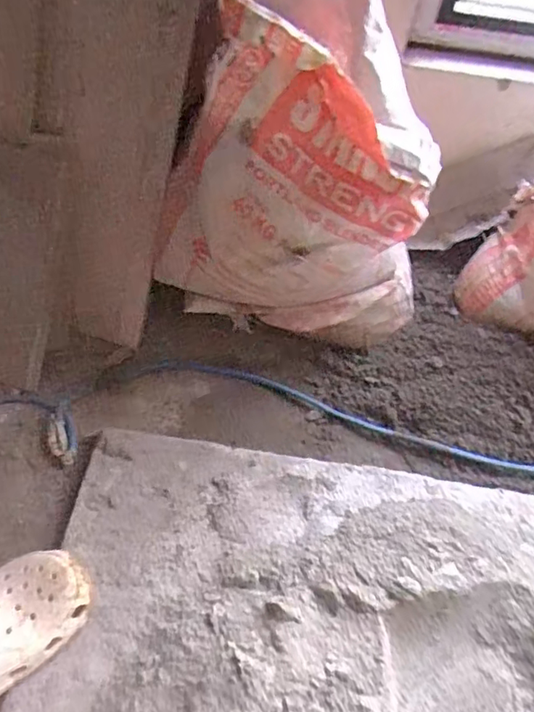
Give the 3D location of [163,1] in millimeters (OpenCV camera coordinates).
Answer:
(-130, -445, 665)

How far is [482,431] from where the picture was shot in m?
0.78

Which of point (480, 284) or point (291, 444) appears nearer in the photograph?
point (291, 444)

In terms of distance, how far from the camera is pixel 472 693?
0.59 meters

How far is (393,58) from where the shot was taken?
660 millimetres

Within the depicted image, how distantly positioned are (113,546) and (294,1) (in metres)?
0.68

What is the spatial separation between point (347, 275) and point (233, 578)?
0.38 meters

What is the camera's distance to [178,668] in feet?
1.91

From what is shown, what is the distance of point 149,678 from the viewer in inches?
22.92

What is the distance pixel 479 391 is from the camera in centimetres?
80.0

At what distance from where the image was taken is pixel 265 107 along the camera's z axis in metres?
0.58

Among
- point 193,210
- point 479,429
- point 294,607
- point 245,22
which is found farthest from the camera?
point 479,429

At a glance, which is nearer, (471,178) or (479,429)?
(479,429)

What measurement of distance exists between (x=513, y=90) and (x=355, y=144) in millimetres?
394

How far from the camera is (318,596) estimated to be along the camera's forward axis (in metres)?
0.63

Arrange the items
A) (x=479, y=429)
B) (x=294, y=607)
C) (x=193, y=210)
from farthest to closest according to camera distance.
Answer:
(x=479, y=429), (x=193, y=210), (x=294, y=607)

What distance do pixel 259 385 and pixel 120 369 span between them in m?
0.21

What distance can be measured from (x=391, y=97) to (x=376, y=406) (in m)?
0.42

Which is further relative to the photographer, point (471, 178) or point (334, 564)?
point (471, 178)

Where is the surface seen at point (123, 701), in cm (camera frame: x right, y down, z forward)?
(-14.4, 34.5, 57.6)

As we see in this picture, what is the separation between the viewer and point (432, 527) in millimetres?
682

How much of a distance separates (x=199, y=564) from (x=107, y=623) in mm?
114

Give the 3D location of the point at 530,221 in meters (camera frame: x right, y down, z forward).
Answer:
(0.395, -0.202, 0.821)
